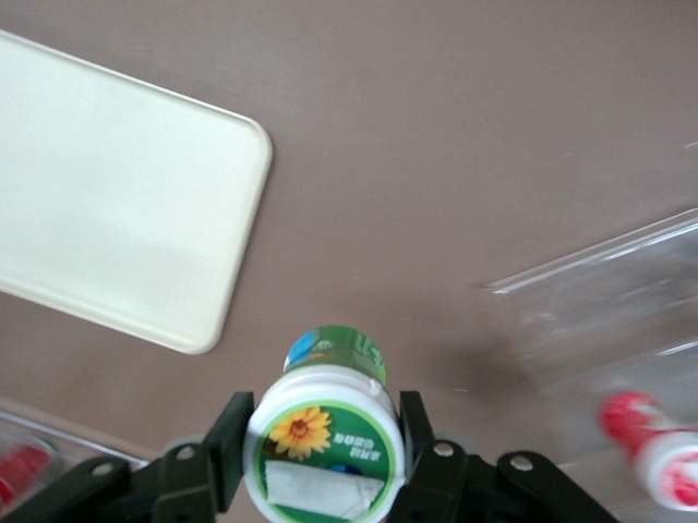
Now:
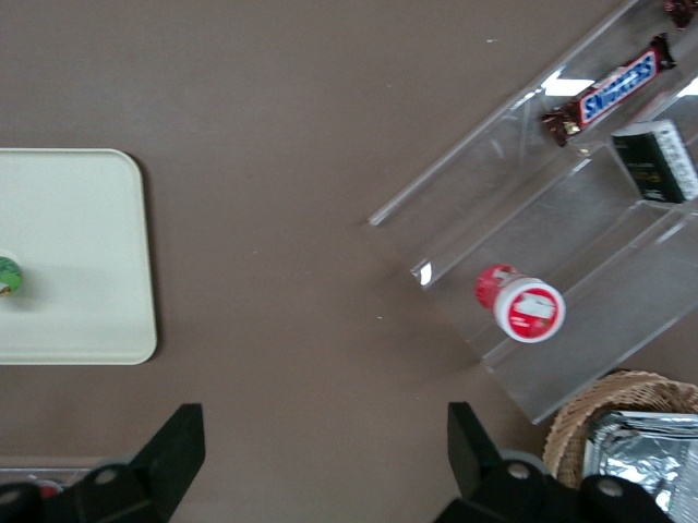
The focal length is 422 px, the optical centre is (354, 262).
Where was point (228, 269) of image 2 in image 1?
[322, 286]
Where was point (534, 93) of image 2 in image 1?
out of view
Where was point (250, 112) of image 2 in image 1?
[410, 131]
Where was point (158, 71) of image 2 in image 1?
[330, 54]
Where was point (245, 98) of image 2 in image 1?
[411, 115]
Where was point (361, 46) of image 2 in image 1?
[554, 103]
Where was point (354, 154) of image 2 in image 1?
[503, 212]
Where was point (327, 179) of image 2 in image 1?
[464, 228]
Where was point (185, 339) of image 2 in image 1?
[247, 343]
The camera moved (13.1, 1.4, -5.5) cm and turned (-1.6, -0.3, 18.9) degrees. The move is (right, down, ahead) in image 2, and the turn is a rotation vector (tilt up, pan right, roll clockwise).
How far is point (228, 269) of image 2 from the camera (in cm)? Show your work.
Same point in image 1: (322, 286)
Lens distortion: small
Corrected for the turn = (322, 286) rotated by (1.6, 0.3, -18.9) degrees = (332, 283)
Parallax in x = 332 − 228 = 104 px
Pixels from centre = 332 − 354 = -22 px
Depth = (focal length × move right − pixels from centre × move ahead) / parallax = (422 × 13.1 − (-22) × (-5.5)) / 104 = (5528.2 − 121) / 104 = 5407.2 / 104 = 52.0 cm
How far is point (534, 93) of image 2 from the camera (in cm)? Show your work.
Same point in image 1: out of view, so can't triangulate
Estimated depth ≈ 47.8 cm
